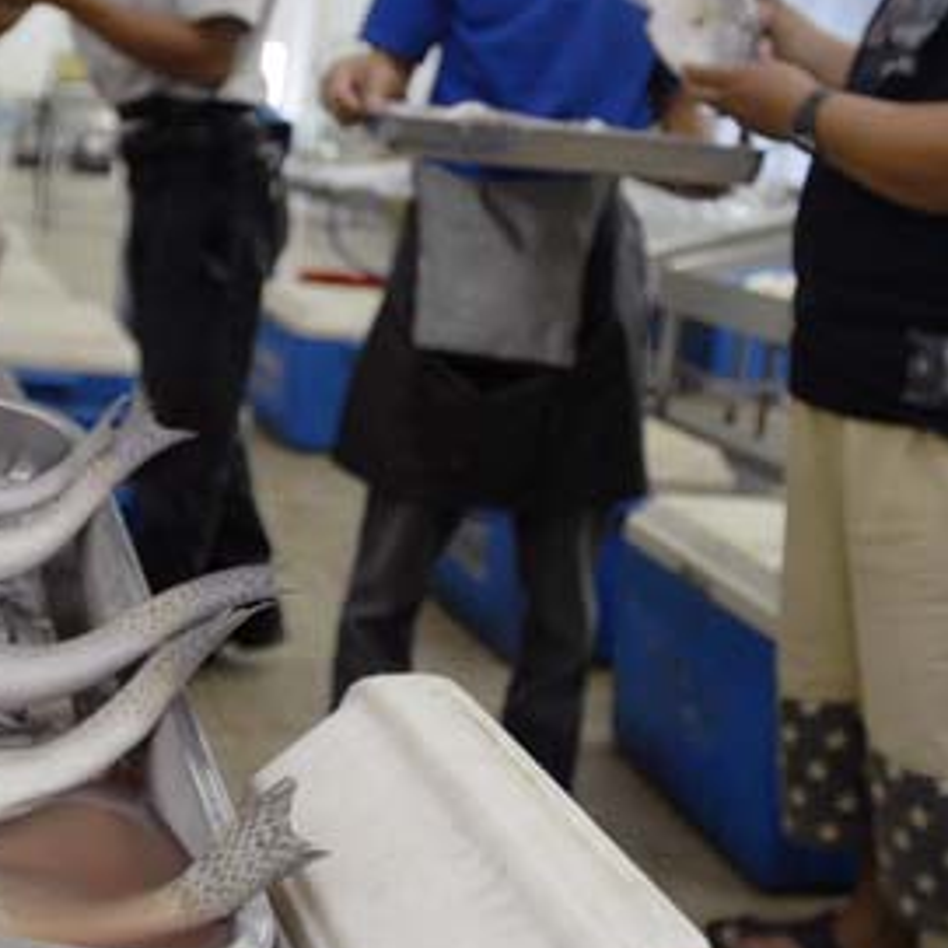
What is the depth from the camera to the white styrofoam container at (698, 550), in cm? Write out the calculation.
Edges: (625, 536), (784, 536)
True span across the view ~ 27.2 cm
Apparent span = 784 - 625 = 159 px
Focal length ~ 1550 px
Distance = focal length * true span / apparent span = 1550 * 27.2 / 159 = 265.2 cm
